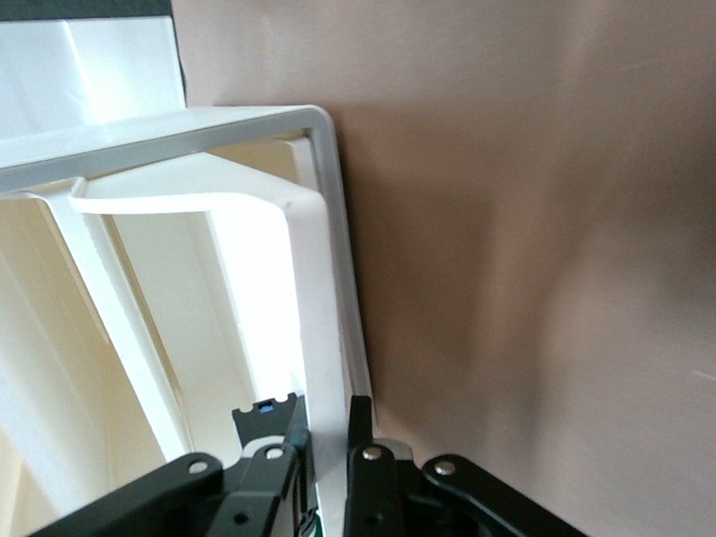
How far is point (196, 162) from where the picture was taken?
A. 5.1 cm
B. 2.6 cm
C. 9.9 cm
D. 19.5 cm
D
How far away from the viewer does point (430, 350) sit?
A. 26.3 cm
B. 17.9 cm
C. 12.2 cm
A
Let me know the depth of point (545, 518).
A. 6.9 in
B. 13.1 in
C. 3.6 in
C
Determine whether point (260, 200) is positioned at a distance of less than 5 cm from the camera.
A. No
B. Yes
A
